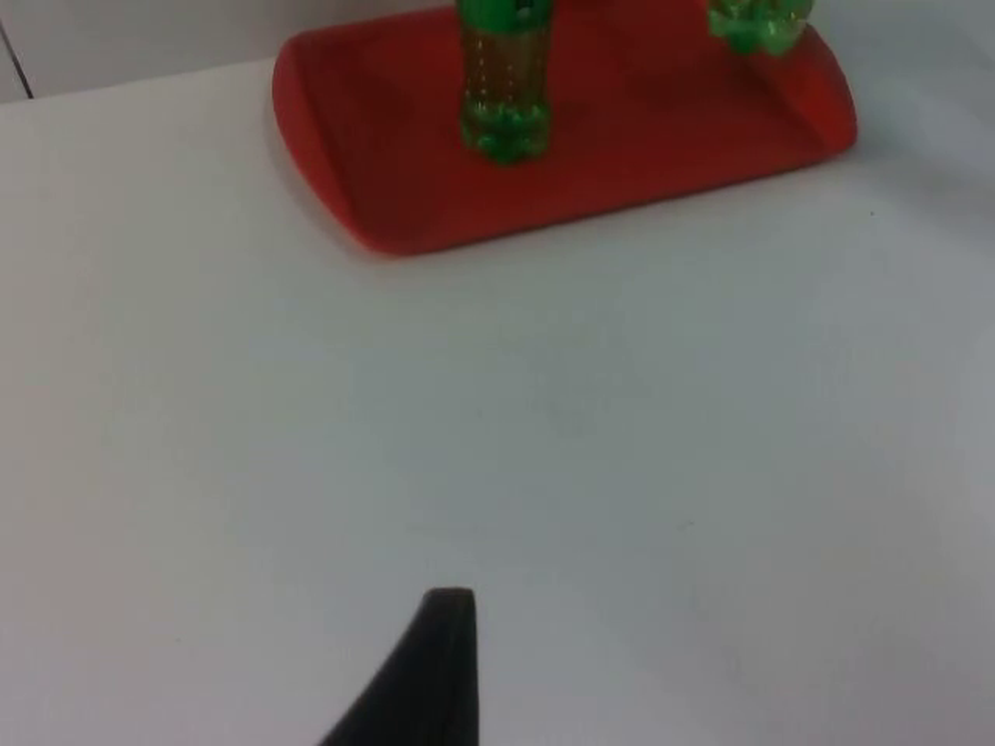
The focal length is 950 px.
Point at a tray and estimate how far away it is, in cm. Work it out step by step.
Pixel: (622, 171)
Edges: (291, 155), (835, 59)
Size in pixels = √((835 − 291)² + (155 − 59)²) = 552 px
Actual size ≈ 38.5 cm
Depth = focal length × actual size / size in pixels = 950 × 38.5 / 552 = 66.3 cm
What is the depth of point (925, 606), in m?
0.437
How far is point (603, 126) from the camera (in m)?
0.664
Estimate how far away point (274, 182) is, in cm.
62.8
